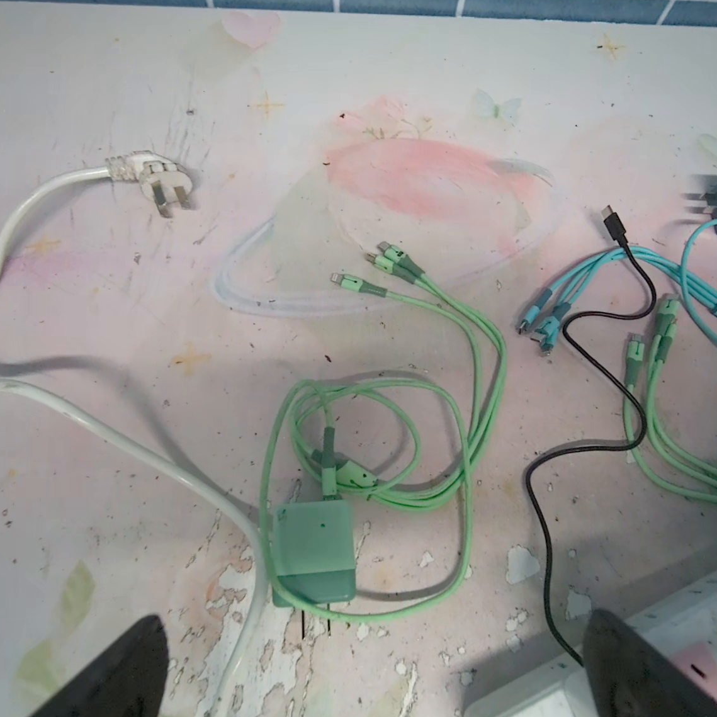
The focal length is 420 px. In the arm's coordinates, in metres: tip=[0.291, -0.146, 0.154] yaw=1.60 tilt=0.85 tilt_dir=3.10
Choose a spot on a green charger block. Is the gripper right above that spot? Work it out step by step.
Green charger block: pixel (310, 528)
Going straight down, the gripper lands at: (345, 599)
Error right in the picture ≈ -0.019 m
Error up in the picture ≈ 0.031 m
Picture right, in the arm's axes = (cos(yaw), sin(yaw)) = (cos(1.60), sin(1.60)) = (-0.029, 1.000)
Picture up, in the arm's axes = (-sin(yaw), cos(yaw)) = (-1.000, -0.029)
Move = error right · picture right + error up · picture up = -0.019 · (-0.029, 1.000) + 0.031 · (-1.000, -0.029) = (-0.030, -0.020) m
Target = tip + move = (0.291, -0.146) + (-0.030, -0.020) = (0.261, -0.166) m
Length of the move = √((-0.030)² + (-0.020)²) = 0.036 m
Lined up (within 0.02 m)? 0.036 ≥ 0.02, so no
